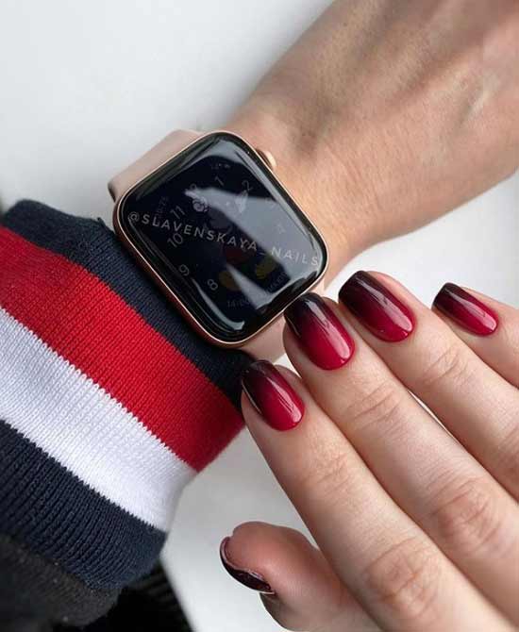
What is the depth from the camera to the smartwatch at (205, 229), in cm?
14.6
